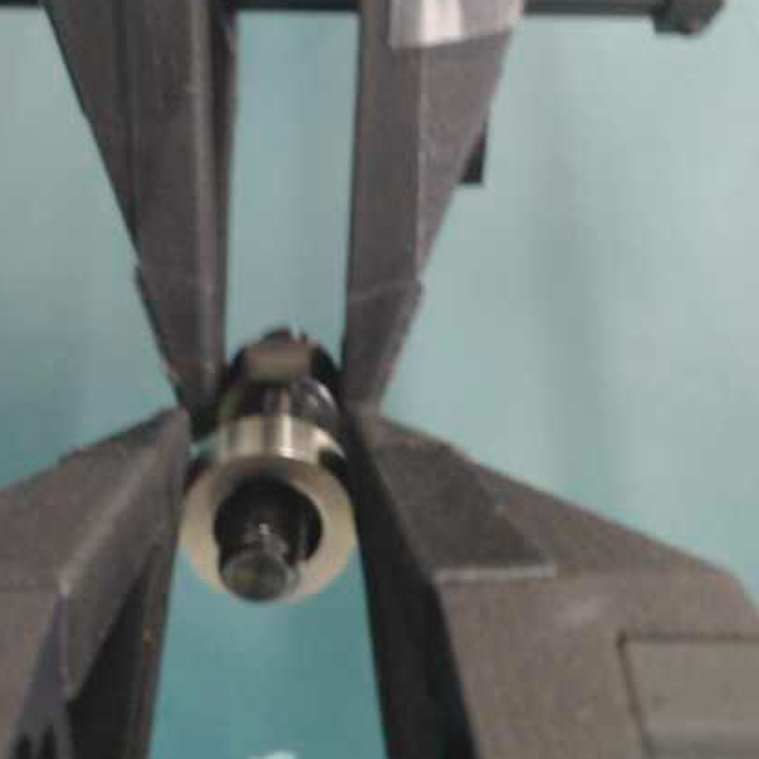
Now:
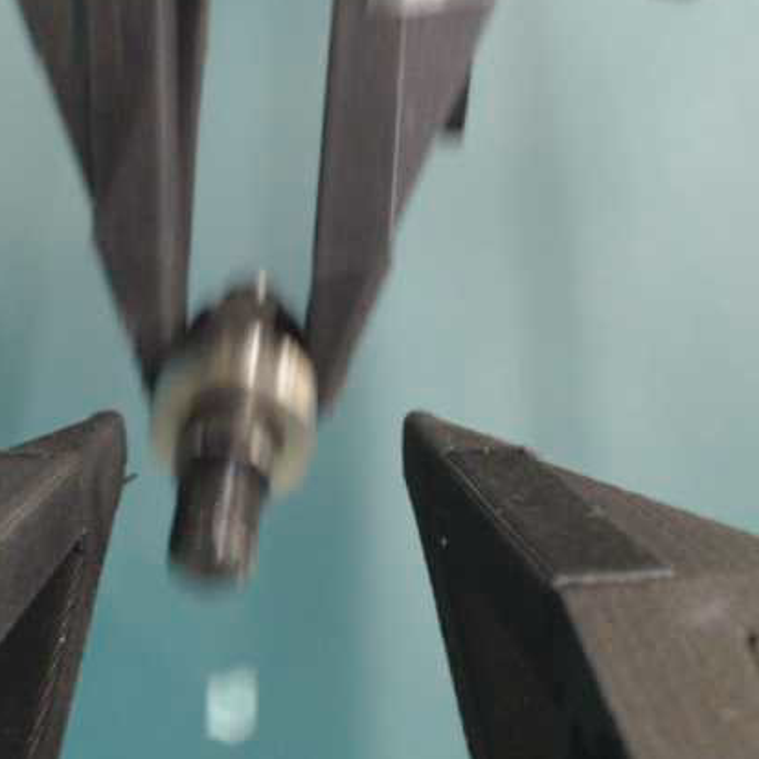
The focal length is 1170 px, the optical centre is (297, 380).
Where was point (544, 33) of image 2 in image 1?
[561, 92]
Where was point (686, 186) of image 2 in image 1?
[706, 230]
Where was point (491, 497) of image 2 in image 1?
on the gripper
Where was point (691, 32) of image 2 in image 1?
[704, 85]
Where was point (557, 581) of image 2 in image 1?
on the gripper
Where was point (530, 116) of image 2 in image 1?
[550, 170]
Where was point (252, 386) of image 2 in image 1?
moved
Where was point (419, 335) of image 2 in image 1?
[451, 379]
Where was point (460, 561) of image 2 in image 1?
on the gripper
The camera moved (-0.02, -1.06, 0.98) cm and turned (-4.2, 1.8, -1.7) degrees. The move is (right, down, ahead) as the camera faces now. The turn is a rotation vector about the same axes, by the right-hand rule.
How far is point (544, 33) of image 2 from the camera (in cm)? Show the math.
Match in image 1: (561, 92)
Lens distortion: small
With the camera's turn undone = (561, 92) rotated by (4.2, -1.8, 1.7) degrees = (537, 9)
Disparity in y = 9 − 33 = -24 px
Pixels from centre = 9 − 380 = -371 px
Depth = (focal length × move down − pixels from centre × move ahead) ÷ disparity = (1170 × (-1.06) − (-371) × 0.98) ÷ (-24) = (-1240.2 − (-363.58)) ÷ (-24) = -876.62 ÷ (-24) = 36.5 cm
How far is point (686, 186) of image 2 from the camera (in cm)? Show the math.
Match in image 1: (706, 230)
Lens distortion: small
With the camera's turn undone = (706, 230) rotated by (4.2, -1.8, 1.7) degrees = (675, 156)
Disparity in y = 156 − 186 = -30 px
Pixels from centre = 156 − 380 = -224 px
Depth = (focal length × move down − pixels from centre × move ahead) ÷ disparity = (1170 × (-1.06) − (-224) × 0.98) ÷ (-30) = (-1240.2 − (-219.52)) ÷ (-30) = -1020.68 ÷ (-30) = 34.0 cm
